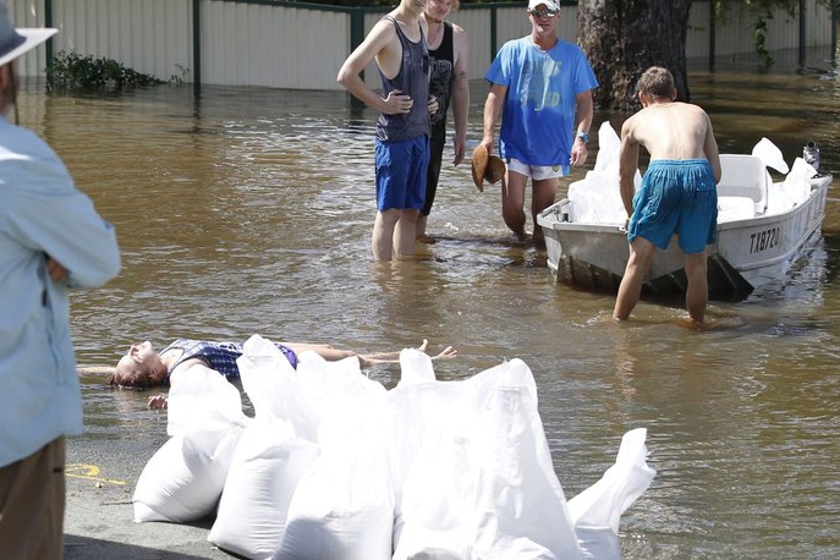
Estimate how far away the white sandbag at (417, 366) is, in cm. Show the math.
Opposite edges: (399, 380), (437, 380)
True size ≈ 11.6 cm
Size in the image = 437 - 399 = 38 px
Focal length ≈ 3090 px
Distance from the camera = focal length * true size / size in the image = 3090 * 11.6 / 38 = 943.3 cm
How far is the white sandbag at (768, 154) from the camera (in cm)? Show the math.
Opposite edges: (755, 144), (788, 170)
True size ≈ 28.6 cm
Size in the image = sqrt((788 - 755)^2 + (170 - 144)^2) = 42 px
Distance from the camera = focal length * true size / size in the image = 3090 * 28.6 / 42 = 2104.1 cm
